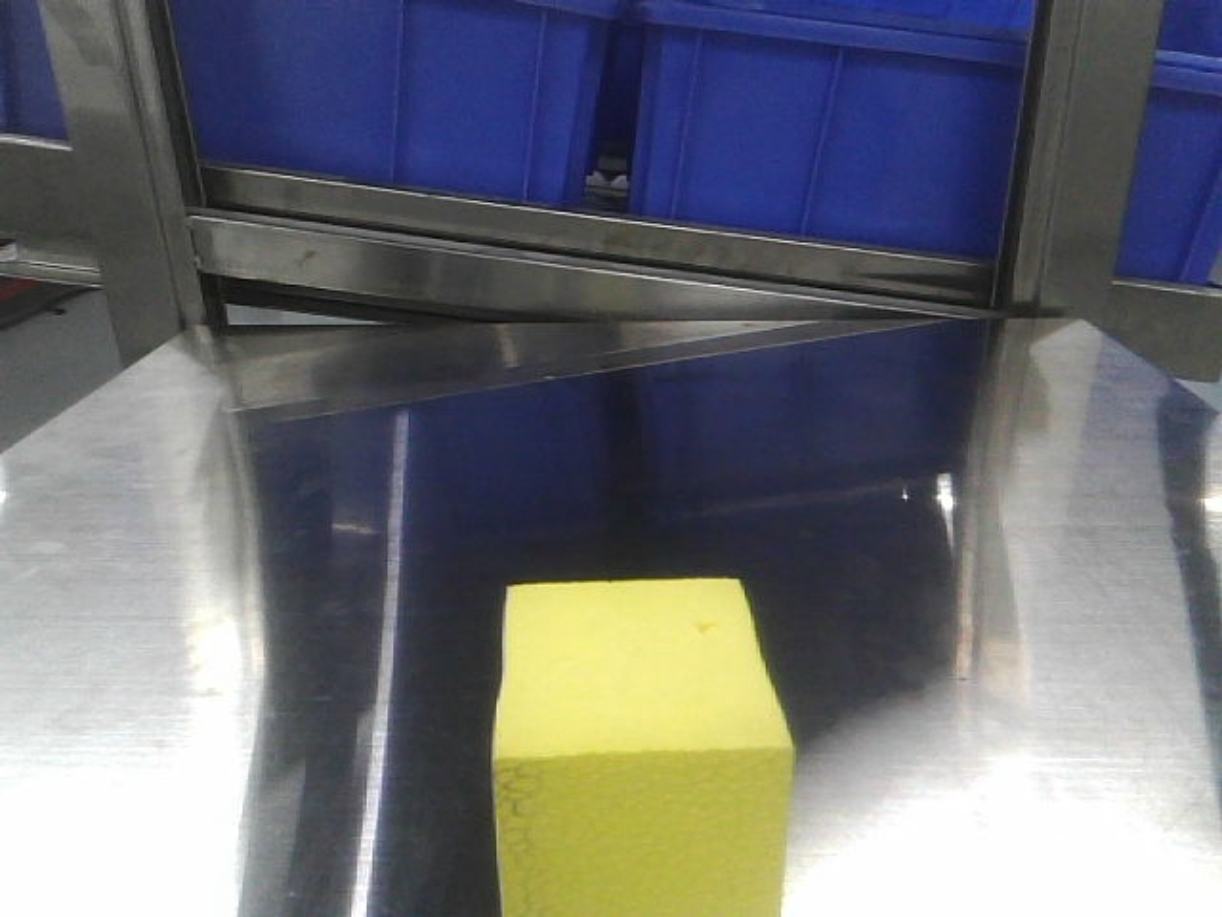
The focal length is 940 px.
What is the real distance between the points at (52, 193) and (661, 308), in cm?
45.3
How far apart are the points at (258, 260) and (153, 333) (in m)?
0.091
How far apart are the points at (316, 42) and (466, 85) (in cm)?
11.2
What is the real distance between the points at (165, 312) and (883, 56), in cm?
53.6
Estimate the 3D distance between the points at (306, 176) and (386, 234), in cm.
8.0
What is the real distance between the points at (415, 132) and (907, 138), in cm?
36.4
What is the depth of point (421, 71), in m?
0.685
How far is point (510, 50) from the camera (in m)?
0.672
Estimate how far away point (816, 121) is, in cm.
68.5
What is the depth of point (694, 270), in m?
0.697
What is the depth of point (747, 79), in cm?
67.9
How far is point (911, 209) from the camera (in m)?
0.711
